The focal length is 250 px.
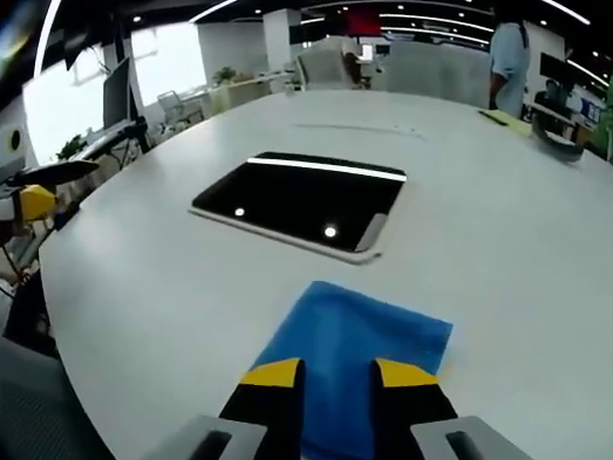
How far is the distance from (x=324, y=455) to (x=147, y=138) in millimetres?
1055

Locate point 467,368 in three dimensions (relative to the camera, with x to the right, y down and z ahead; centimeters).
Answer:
(9.5, 8.1, 10.7)

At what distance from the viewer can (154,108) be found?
3630 millimetres

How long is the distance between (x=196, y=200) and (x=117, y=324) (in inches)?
7.06

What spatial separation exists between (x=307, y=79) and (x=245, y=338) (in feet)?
7.361

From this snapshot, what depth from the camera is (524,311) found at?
0.123 meters

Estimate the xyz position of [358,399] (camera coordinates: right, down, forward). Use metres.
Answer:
(0.024, 0.081, 0.096)

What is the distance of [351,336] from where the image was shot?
123 mm

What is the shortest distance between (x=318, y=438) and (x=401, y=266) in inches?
5.30

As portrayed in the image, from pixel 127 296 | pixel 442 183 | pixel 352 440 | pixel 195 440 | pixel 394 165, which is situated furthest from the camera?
pixel 394 165

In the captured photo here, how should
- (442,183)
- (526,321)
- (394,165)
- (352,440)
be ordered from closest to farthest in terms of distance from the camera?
(352,440), (526,321), (442,183), (394,165)

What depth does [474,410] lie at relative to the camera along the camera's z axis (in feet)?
0.281

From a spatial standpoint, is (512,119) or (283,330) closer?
(283,330)

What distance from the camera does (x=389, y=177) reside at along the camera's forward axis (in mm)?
274

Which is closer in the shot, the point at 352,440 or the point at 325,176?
the point at 352,440

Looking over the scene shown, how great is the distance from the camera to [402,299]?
15.5 centimetres

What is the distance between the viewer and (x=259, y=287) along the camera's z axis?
180 millimetres

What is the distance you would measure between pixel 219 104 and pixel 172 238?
3912 mm

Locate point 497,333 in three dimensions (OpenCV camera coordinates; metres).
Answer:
(0.127, 0.067, 0.118)

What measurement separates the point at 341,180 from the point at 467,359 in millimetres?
222

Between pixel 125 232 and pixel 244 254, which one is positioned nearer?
pixel 244 254

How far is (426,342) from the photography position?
10.9 centimetres

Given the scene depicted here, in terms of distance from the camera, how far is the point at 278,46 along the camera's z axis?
15.271ft
